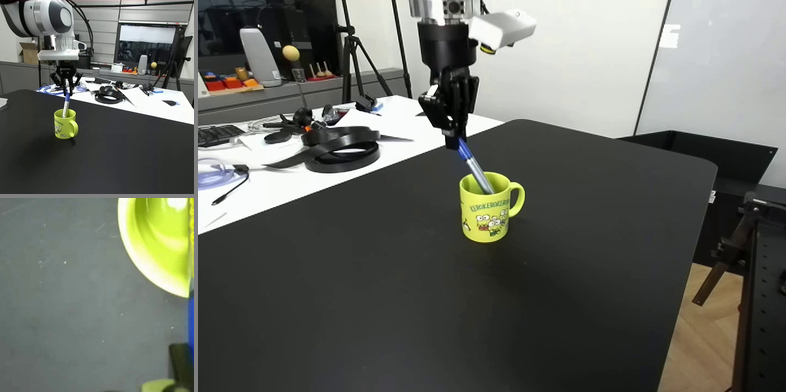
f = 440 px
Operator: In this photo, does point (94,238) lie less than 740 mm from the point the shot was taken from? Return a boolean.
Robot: True
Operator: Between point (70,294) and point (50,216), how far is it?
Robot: 60 mm.
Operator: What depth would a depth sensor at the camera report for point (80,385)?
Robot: 365 mm.
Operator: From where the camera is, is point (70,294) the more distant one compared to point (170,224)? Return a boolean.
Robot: True
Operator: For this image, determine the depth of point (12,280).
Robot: 346 mm.
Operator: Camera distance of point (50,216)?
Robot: 325 mm.
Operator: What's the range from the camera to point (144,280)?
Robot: 328 mm.
